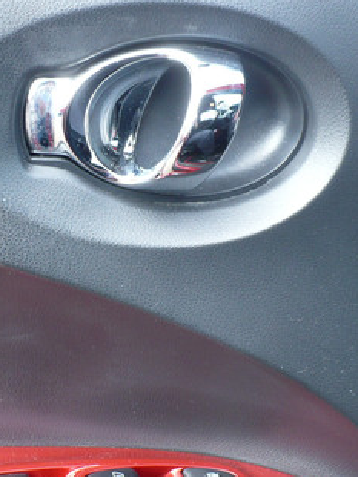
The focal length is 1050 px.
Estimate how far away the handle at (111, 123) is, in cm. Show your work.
Edges: (23, 116), (240, 116)
Actual size: about 11.9 cm
Apparent size = 240 - 23 = 217 px
Depth = focal length * actual size / apparent size = 1050 * 11.9 / 217 = 57.6 cm
